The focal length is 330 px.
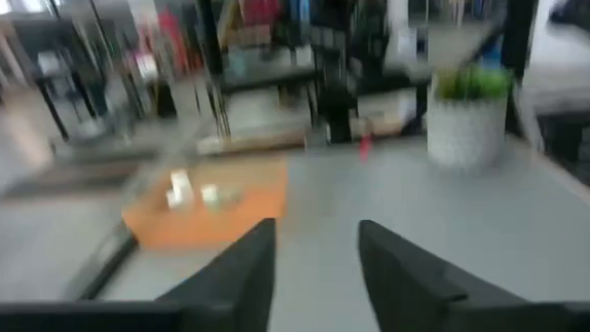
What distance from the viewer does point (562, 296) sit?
12.90 inches

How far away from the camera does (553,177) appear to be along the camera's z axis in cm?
48.8

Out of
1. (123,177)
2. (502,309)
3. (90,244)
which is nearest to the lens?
(502,309)

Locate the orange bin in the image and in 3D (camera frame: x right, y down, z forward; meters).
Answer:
(209, 218), at (-0.123, 0.075, 0.473)

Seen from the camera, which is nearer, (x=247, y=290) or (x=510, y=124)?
(x=247, y=290)

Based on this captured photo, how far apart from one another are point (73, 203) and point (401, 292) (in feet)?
8.705

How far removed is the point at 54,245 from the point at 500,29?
7.375 feet

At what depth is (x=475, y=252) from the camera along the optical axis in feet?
1.278

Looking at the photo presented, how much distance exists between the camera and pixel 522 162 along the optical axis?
1.734 feet

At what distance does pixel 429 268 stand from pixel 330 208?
0.431 metres

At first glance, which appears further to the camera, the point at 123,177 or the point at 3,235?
the point at 123,177

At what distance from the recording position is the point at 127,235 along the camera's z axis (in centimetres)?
51.1

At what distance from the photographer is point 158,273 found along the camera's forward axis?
0.431 metres

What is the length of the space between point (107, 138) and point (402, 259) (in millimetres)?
3540

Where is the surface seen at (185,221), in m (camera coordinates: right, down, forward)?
(-0.158, 0.080, 0.475)

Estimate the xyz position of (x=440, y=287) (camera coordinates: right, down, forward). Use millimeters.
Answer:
(28, 23, 63)

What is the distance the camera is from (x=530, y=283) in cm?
34.5

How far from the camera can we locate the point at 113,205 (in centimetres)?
212.7
